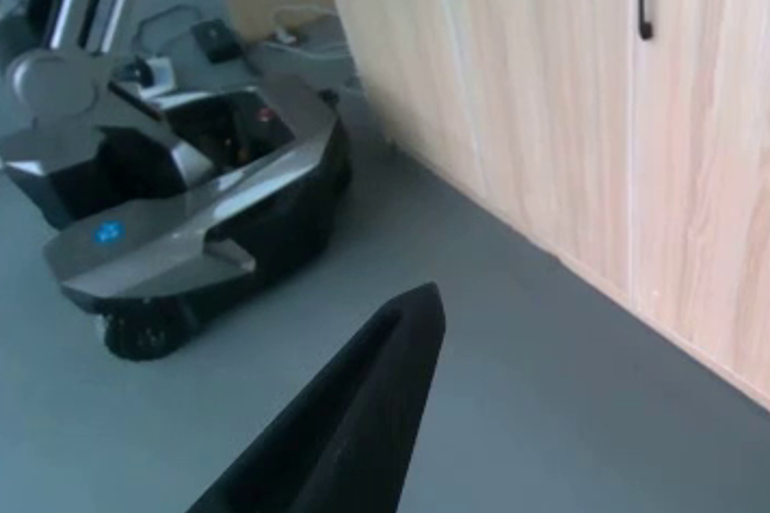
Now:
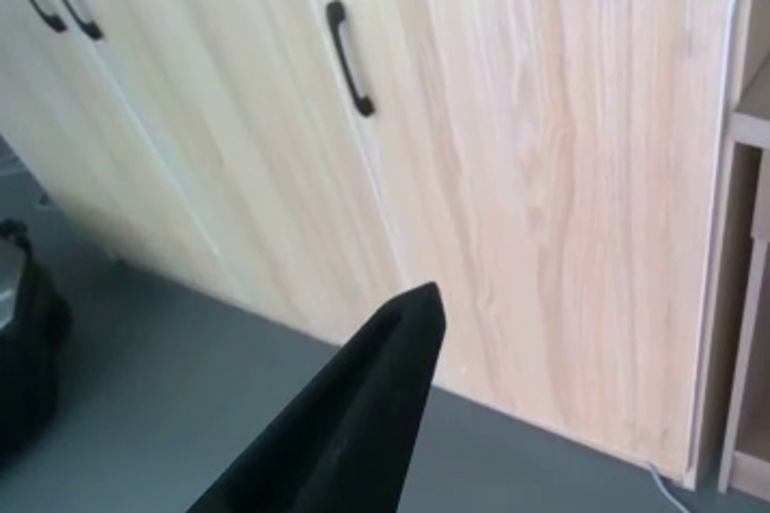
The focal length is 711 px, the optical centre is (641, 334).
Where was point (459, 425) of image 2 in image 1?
[636, 348]
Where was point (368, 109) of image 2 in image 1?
[648, 34]
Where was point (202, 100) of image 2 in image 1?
[509, 9]
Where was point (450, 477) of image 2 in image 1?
[618, 387]
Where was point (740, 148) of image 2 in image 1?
out of view
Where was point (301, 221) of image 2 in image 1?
[556, 129]
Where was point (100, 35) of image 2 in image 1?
out of view
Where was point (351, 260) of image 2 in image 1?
[587, 172]
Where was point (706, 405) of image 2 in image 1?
out of view
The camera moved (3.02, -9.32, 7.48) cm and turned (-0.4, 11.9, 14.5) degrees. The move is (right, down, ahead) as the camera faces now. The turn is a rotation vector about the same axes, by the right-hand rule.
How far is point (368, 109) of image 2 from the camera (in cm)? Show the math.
Match in image 1: (648, 34)
Lens distortion: small
Corrected for the turn = (648, 34) rotated by (0.4, -11.9, -14.5) degrees = (420, 46)
Parallax in y = 46 − 109 = -63 px
Pixels from centre = 46 − 334 = -288 px
Depth = (focal length × move down − pixels from centre × move ahead) ÷ parallax = (711 × (-9.32) − (-288) × 7.48) ÷ (-63) = (-6626.52 − (-2154.24)) ÷ (-63) = -4472.28 ÷ (-63) = 71.0 cm
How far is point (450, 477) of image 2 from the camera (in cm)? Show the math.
Match in image 1: (618, 387)
Lens distortion: small
Corrected for the turn = (618, 387) rotated by (0.4, -11.9, -14.5) degrees = (483, 407)
Parallax in y = 407 − 477 = -70 px
Pixels from centre = 407 − 334 = 73 px
Depth = (focal length × move down − pixels from centre × move ahead) ÷ parallax = (711 × (-9.32) − 73 × 7.48) ÷ (-70) = (-6626.52 − 546.04) ÷ (-70) = -7172.56 ÷ (-70) = 102.5 cm
